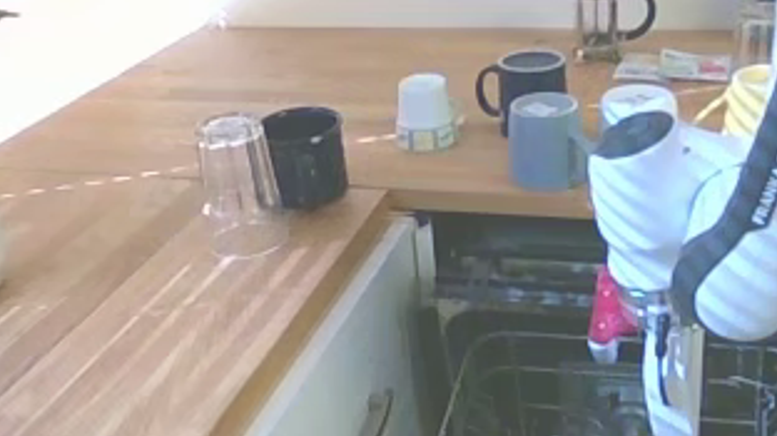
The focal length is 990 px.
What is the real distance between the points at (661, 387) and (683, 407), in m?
0.031
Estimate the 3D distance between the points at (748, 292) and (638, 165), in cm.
13.3
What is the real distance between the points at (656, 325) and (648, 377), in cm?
4.5
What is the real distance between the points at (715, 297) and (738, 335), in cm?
3.6
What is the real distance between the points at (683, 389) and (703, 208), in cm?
16.1
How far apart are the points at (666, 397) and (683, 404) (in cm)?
1.7
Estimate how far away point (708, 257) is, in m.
0.690
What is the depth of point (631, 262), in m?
0.813
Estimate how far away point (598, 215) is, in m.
0.806
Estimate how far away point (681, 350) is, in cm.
81.8
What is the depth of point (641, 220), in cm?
78.1
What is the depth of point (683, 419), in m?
0.809
